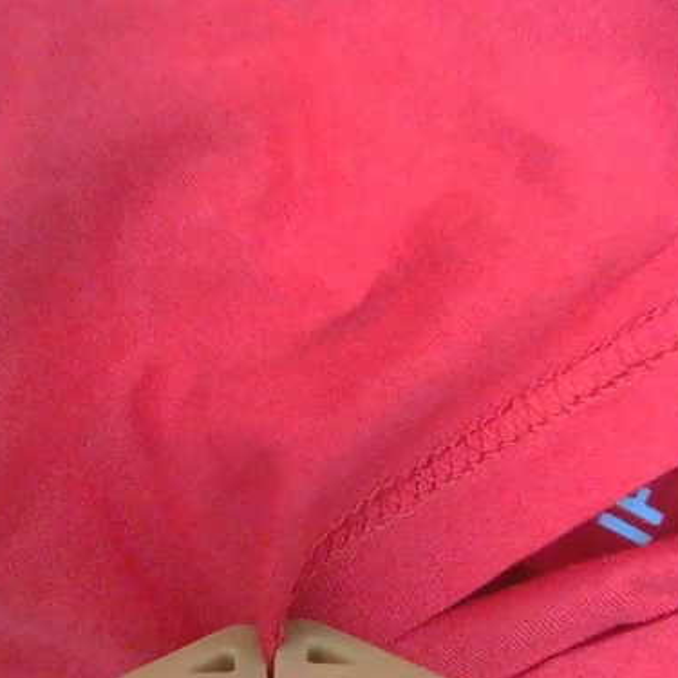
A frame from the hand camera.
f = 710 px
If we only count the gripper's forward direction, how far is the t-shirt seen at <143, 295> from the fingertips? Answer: Around 1.2 inches to go.
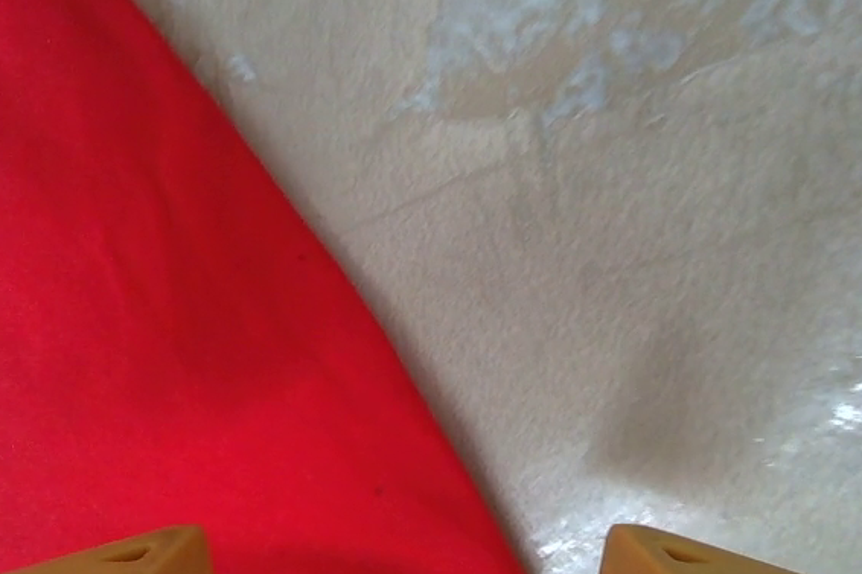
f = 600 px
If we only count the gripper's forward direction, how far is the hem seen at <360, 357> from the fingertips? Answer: Around 1.2 inches to go.
